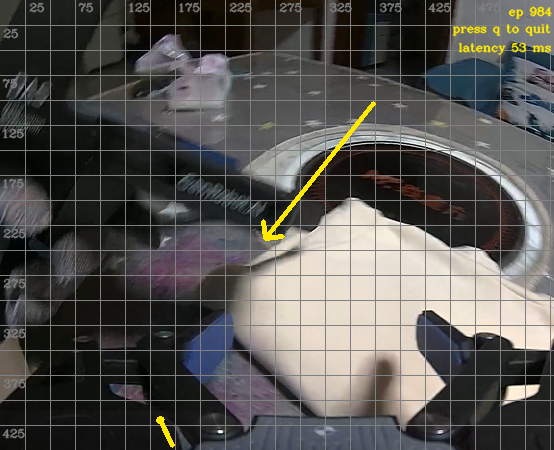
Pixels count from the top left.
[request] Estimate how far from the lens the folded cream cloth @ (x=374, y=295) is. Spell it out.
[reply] Two hundred six millimetres.
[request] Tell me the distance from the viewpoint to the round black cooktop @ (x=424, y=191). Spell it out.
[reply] Three hundred fifty millimetres.
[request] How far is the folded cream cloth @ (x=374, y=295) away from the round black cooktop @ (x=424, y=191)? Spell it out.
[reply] One hundred eighty-seven millimetres.
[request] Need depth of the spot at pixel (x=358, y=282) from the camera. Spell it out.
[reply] Two hundred fifteen millimetres.
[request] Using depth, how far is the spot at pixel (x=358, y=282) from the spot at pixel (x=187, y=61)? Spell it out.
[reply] Four hundred ninety-seven millimetres.
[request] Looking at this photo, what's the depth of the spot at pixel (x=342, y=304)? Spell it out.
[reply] Two hundred one millimetres.
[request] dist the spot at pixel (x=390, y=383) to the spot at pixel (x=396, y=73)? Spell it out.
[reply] Three thousand four hundred forty-two millimetres.
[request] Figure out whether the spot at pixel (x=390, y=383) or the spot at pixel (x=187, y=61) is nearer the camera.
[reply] The spot at pixel (x=390, y=383).
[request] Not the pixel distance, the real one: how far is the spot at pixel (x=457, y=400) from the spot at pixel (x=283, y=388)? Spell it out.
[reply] One hundred forty-three millimetres.
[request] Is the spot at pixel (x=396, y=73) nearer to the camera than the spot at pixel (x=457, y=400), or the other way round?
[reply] The spot at pixel (x=457, y=400).
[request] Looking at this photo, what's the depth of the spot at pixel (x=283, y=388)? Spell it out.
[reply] One hundred eighty-seven millimetres.
